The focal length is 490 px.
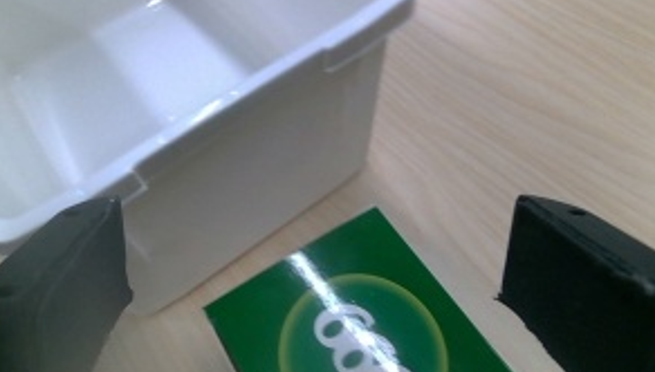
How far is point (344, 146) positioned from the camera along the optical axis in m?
0.241

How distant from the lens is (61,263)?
68 mm

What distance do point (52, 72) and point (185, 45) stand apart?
0.095m

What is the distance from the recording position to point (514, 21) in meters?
0.343

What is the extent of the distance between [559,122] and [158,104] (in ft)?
0.807

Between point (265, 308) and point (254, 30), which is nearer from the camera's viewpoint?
point (265, 308)

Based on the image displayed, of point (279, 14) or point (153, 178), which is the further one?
point (279, 14)

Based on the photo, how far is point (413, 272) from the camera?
0.178 meters

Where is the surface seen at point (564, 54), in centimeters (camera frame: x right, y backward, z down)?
(14.8, -32.7, -8.3)

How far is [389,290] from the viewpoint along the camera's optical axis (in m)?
0.174

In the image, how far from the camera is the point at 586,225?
0.292 ft

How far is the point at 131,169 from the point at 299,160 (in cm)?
9.1

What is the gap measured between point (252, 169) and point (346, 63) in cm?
5.5

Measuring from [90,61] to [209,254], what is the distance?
0.189 meters

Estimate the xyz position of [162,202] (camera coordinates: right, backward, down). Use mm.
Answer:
(-59, -168, 6)

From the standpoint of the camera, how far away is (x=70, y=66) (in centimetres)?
32.3

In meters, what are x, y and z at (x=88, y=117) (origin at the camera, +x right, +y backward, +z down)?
(-0.157, -0.304, -0.045)

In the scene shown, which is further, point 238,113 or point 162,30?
point 162,30

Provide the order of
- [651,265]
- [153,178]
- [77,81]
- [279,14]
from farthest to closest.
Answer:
1. [77,81]
2. [279,14]
3. [153,178]
4. [651,265]

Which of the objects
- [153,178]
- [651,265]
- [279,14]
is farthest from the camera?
[279,14]

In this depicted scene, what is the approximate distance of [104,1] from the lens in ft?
1.074

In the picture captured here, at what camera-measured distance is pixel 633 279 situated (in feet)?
0.243

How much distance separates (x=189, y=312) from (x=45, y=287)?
19.3cm
